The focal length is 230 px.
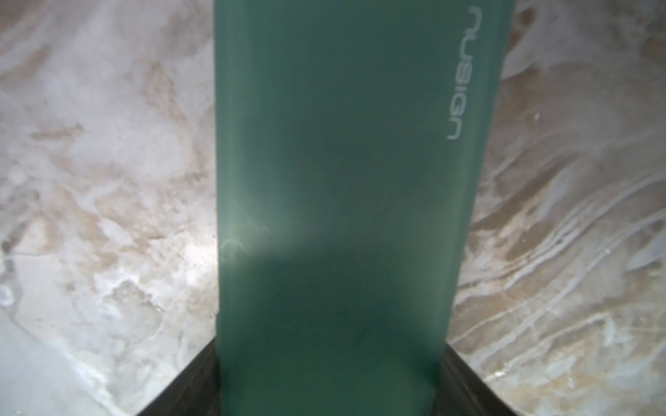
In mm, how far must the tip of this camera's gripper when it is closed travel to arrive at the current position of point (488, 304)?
69

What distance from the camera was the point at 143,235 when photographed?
0.297 feet

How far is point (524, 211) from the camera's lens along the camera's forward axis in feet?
0.299

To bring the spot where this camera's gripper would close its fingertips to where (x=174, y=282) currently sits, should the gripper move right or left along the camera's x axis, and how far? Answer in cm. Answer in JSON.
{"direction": "left", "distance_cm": 6.3}

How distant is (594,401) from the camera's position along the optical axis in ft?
0.364

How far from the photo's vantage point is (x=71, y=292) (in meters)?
0.095

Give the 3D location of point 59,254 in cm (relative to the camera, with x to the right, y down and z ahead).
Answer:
(-10.5, 1.7, 9.2)

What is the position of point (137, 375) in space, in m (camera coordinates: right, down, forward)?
(-0.084, 0.070, 0.103)

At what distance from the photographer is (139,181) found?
0.086m

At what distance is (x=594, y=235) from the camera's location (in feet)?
0.308

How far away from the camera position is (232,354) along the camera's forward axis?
0.069m

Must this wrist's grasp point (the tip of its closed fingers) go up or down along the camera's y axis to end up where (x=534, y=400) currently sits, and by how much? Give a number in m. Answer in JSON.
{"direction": "down", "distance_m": 0.034}

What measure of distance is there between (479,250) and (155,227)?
128 millimetres

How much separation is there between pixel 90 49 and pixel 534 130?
15.6cm

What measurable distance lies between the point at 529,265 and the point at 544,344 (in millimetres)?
38

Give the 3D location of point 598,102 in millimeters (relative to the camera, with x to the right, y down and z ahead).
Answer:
(97, -35, 84)

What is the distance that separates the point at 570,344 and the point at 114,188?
0.652 feet

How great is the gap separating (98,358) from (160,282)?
4.6 cm

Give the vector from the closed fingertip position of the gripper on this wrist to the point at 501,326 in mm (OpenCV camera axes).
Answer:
(75, -2, 6)

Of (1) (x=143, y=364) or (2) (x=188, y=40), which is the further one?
(1) (x=143, y=364)

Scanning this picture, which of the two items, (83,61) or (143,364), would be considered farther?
(143,364)

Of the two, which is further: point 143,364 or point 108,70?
point 143,364

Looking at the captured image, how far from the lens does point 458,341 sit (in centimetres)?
10.2

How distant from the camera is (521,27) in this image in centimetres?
7.8

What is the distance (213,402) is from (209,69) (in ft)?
0.340
